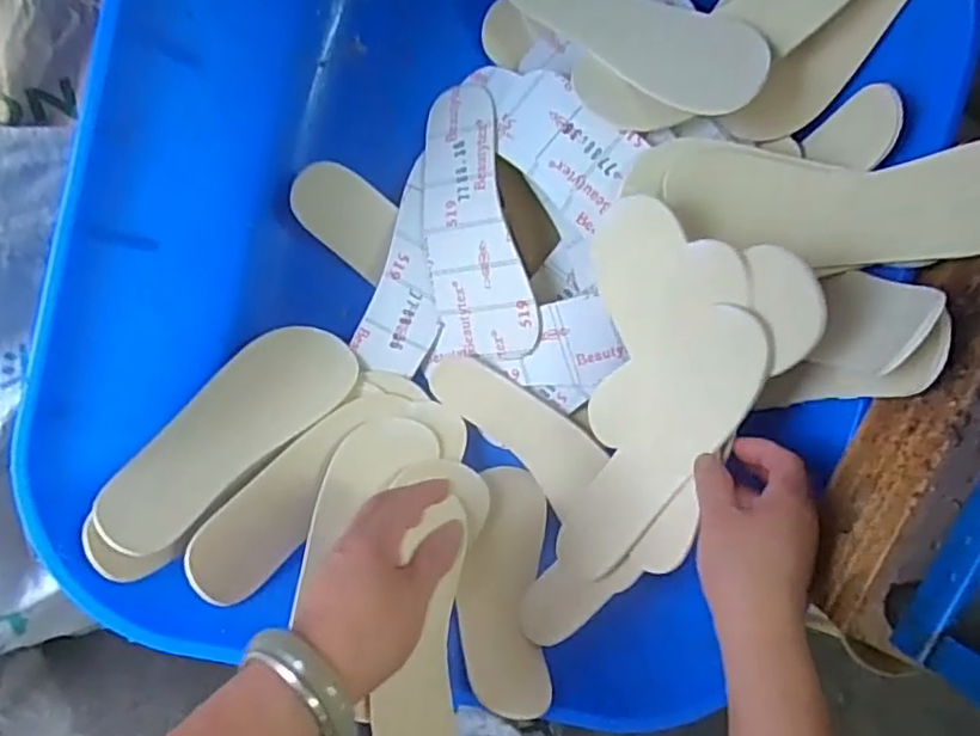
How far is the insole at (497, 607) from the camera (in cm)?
53.7
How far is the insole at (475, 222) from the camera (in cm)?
56.1
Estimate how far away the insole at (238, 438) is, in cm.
51.5
